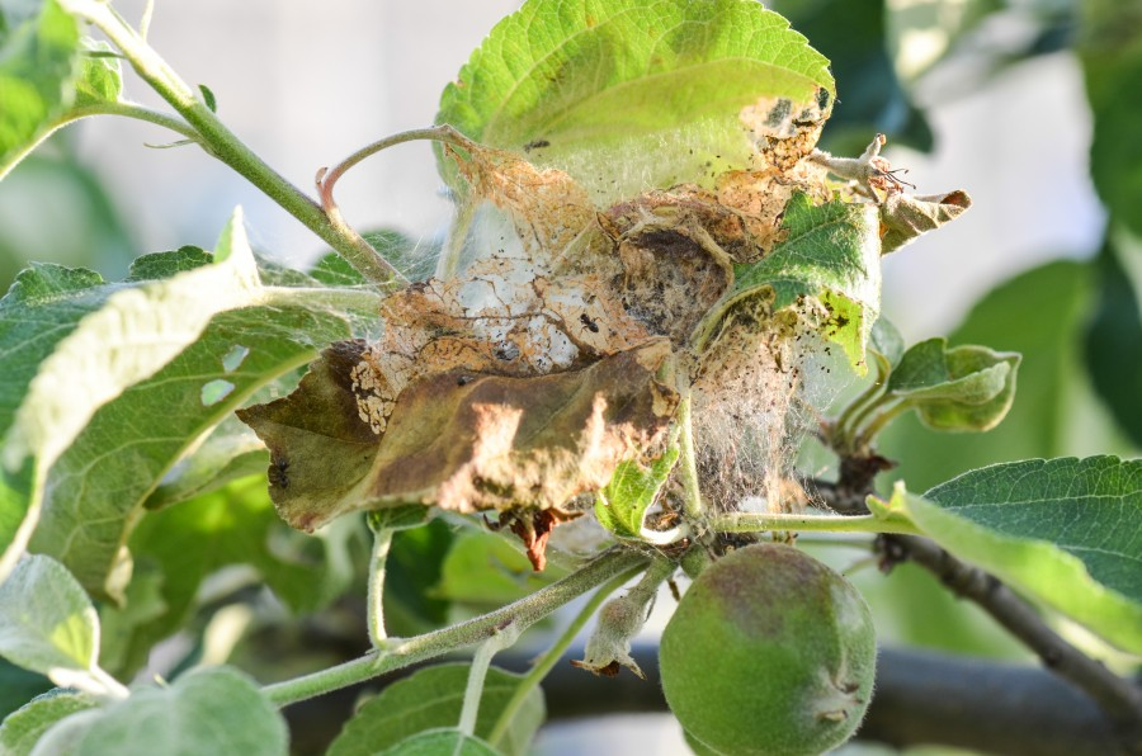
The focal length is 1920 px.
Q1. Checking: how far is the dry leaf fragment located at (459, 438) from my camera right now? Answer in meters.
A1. 0.249 m

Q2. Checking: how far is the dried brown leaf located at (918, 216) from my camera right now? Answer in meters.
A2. 0.271 m

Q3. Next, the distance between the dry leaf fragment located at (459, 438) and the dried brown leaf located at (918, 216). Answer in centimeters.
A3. 7.4 cm

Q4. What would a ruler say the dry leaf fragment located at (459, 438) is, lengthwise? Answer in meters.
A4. 0.053 m

